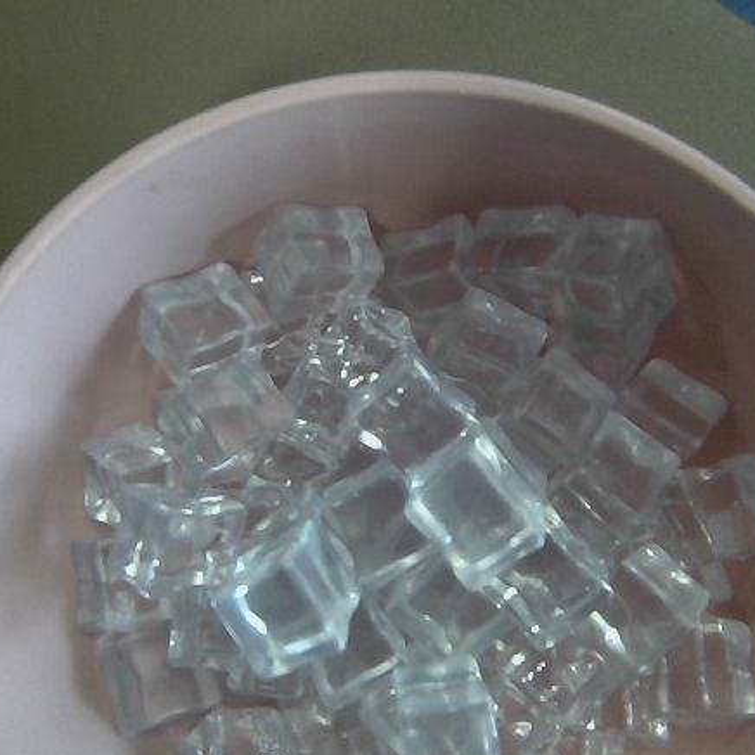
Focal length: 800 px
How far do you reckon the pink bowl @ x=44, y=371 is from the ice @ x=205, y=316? ~3.9 centimetres
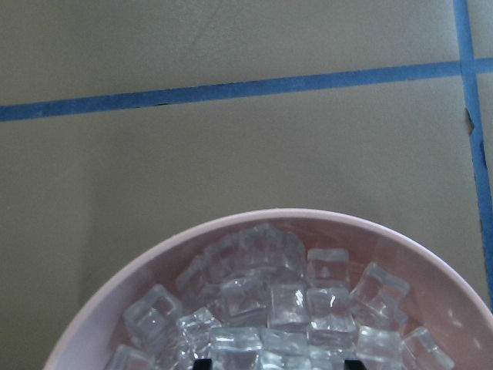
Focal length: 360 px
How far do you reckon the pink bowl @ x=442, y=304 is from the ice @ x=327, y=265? ~5.5 centimetres
